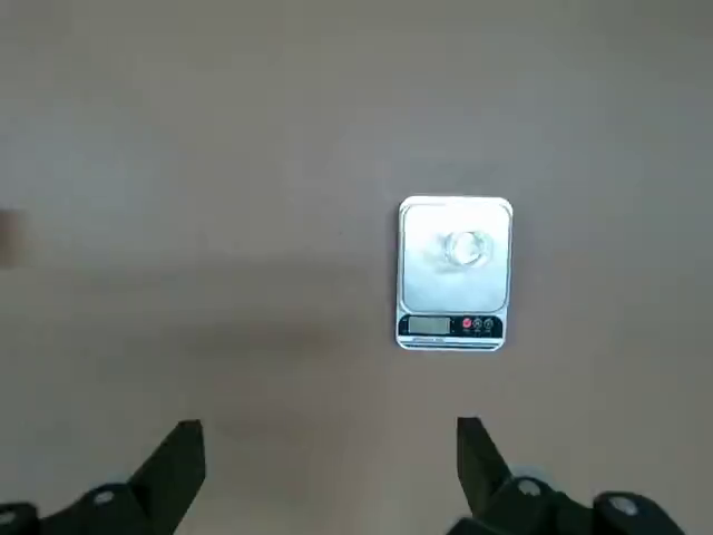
<question>Compute the lateral displacement of the scale @ (453, 239) from the center of the fingertips.
a. 0.129 meters to the right b. 0.129 meters to the left</question>
<answer>a</answer>
<question>How far away along the pointing direction is the scale @ (453, 239) from the gripper fingertips?
a. 0.404 meters b. 0.850 meters</question>
<answer>a</answer>
